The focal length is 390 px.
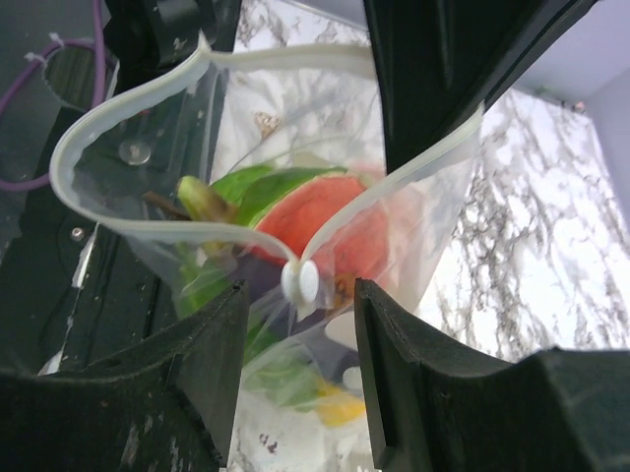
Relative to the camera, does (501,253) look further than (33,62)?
Yes

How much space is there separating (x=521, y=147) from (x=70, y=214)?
659 mm

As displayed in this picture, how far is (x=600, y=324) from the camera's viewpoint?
0.561m

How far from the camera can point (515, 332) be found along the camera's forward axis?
49.7 cm

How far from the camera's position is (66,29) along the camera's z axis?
421 millimetres

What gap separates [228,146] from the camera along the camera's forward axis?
445 mm

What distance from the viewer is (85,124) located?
18.5 centimetres

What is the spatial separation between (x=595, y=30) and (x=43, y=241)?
2.855 feet

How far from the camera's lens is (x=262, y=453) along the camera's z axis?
13.55 inches

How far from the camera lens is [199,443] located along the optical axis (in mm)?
87

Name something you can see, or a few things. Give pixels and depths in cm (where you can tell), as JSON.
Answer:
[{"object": "food", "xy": [323, 218]}, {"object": "zipper", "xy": [413, 167], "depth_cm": 13.1}]

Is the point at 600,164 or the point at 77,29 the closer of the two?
the point at 77,29

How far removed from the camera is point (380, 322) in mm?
98

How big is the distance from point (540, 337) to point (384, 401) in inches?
20.24

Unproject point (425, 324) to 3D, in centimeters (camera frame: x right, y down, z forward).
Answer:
(2.7, 2.1, 9.6)

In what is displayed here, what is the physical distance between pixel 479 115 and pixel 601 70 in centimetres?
83.3

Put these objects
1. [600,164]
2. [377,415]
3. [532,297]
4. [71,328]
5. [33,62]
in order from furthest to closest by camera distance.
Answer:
[600,164], [532,297], [33,62], [71,328], [377,415]

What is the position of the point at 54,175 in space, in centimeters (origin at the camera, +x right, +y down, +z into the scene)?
(-12.2, -2.9, 17.7)
